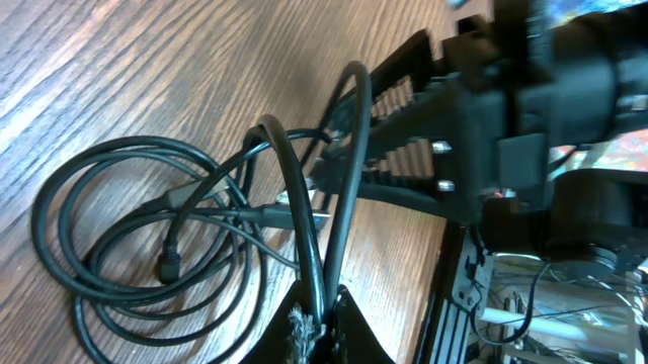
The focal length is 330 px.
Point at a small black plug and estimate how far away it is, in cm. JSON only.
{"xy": [169, 257], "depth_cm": 19.0}
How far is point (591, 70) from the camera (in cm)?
13.5
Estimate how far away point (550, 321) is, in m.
1.244
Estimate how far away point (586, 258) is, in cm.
26.4
